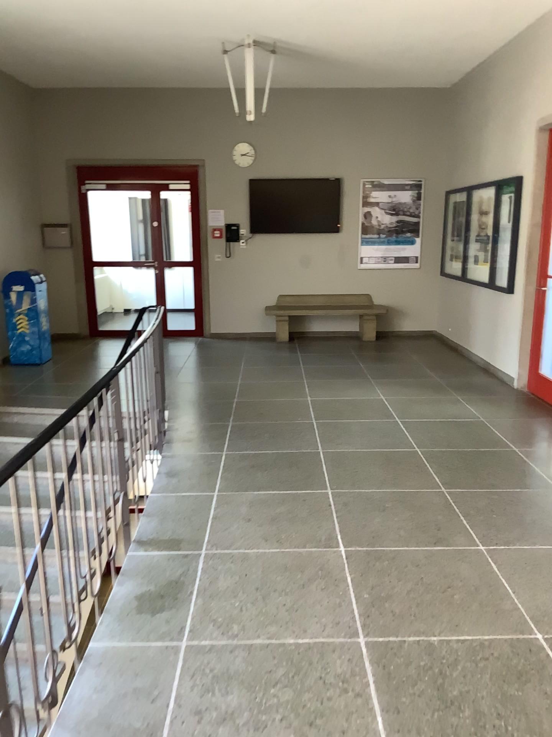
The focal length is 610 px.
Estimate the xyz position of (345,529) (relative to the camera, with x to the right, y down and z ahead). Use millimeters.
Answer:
(367, 885, 3199)

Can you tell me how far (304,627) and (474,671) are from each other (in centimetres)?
64

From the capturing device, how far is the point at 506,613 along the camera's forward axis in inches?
98.0

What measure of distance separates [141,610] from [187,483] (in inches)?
51.6

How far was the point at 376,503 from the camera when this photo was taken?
3.49 meters

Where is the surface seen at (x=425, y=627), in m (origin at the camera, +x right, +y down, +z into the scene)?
(0.60, 1.05, 2.41)

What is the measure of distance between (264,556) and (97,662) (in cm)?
96

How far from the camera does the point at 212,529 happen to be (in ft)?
10.7

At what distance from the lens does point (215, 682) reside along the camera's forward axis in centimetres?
214

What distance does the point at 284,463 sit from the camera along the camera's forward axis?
4.14 metres

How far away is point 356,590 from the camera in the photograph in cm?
267

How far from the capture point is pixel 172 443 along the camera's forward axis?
4.55 meters

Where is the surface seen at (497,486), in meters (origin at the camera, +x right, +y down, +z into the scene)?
(1.34, 0.76, 3.68)

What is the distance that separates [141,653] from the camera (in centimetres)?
229

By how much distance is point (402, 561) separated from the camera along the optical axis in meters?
2.88
